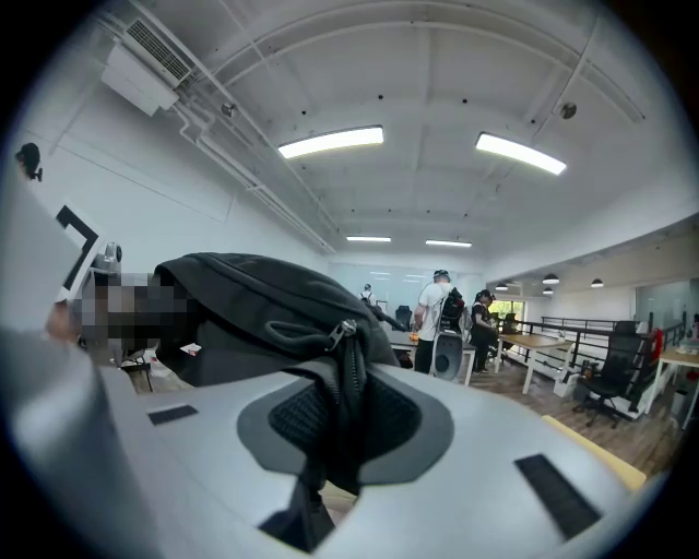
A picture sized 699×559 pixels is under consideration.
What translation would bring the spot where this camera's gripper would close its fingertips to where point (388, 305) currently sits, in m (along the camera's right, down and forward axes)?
(1.138, 0.735, 5.060)

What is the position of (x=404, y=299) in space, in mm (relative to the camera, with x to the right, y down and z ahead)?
(1632, 603, 5040)

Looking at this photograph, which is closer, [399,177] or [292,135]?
[292,135]

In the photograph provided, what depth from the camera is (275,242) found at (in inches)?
134.75

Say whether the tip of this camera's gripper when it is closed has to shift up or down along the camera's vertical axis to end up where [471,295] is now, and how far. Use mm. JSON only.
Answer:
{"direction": "down", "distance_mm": 416}

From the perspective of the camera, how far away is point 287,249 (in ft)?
12.638

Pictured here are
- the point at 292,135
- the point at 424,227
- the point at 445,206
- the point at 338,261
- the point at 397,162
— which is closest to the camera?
the point at 292,135

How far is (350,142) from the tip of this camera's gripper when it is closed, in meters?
1.992

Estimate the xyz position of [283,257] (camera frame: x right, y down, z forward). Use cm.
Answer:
(-167.2, -56.7, 374.8)

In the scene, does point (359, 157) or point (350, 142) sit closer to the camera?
point (350, 142)

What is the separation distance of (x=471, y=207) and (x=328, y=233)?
4.232 meters

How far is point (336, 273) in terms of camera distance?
18.480 ft

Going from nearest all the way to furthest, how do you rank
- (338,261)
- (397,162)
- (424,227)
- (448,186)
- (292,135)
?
(292,135), (397,162), (448,186), (424,227), (338,261)

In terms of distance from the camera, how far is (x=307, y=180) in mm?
3347

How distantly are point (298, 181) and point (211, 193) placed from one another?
1820 millimetres

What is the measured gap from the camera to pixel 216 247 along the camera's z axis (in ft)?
6.966

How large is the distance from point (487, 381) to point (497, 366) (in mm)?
492

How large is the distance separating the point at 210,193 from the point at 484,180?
15.845 feet

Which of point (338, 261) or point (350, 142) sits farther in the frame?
point (338, 261)

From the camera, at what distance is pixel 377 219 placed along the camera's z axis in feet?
15.073

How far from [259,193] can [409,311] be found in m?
4.788

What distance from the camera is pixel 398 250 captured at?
5.156 meters

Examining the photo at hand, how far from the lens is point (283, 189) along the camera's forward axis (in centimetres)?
295.7

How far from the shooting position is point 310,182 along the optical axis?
11.255 feet

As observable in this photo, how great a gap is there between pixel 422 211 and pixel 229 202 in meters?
4.366

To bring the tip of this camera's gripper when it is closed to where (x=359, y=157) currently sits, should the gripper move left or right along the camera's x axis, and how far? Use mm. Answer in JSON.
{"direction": "right", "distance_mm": 132}

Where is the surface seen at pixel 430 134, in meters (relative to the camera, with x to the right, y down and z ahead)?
(1.177, -2.210, 1.856)
